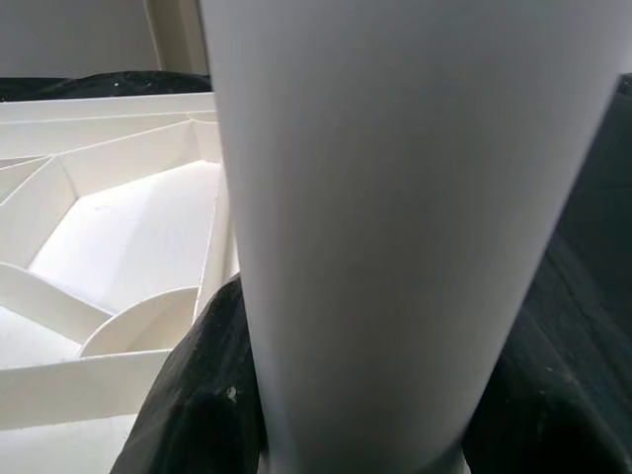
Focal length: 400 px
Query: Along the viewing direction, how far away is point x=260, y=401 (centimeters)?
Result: 6.2
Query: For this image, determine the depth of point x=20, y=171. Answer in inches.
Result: 8.3
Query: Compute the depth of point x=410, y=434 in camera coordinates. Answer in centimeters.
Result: 5.7
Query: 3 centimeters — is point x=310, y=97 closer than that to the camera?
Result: No
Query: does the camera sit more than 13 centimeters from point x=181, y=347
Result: No
